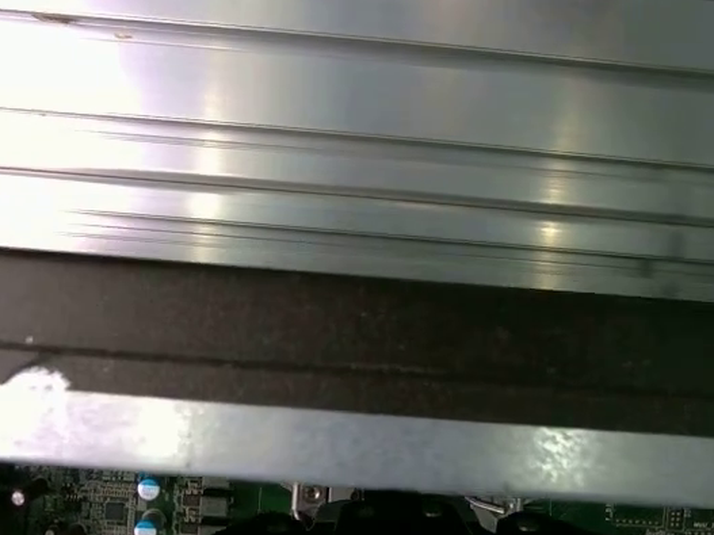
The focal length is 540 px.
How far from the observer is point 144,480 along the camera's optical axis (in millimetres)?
186

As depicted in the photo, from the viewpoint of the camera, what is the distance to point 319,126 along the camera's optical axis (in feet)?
0.723

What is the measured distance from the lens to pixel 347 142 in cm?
22.1

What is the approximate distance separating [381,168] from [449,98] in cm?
4.0

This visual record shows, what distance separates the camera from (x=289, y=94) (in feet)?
0.721

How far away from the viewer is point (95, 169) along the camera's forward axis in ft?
0.718

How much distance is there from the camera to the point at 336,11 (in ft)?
0.718

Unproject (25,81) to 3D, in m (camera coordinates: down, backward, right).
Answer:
(-0.076, -0.215, -0.135)

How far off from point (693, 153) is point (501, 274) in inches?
3.73

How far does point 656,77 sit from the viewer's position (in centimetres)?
22.2

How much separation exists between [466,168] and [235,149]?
0.096m

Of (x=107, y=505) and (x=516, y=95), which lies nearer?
(x=107, y=505)

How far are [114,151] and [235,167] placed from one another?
0.163 feet

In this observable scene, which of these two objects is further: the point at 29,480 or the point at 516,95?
the point at 516,95

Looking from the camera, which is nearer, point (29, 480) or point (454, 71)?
point (29, 480)

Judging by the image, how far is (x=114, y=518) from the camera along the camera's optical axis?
0.192m

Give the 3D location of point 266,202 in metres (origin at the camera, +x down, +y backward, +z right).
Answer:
(-0.027, -0.220, -0.037)

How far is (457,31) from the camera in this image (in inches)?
8.67

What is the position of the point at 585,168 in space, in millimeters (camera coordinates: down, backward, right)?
(-41, -222, 95)

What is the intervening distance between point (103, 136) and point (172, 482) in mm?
140
